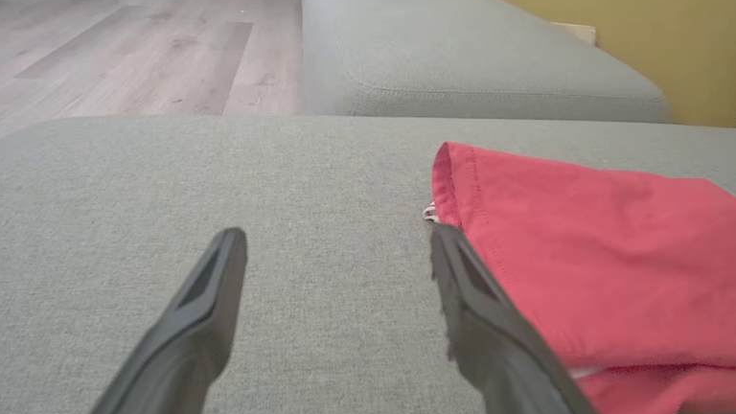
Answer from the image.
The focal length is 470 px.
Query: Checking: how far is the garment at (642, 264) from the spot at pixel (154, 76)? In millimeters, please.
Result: around 1661 mm
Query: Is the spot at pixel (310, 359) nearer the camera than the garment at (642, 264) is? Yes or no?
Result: yes
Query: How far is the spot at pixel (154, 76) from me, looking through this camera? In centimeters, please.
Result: around 157.4 cm
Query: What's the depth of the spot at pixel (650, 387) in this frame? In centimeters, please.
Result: around 21.1 cm
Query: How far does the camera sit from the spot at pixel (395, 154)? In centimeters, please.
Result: around 39.8 cm
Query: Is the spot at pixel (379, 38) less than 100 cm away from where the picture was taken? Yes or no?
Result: yes
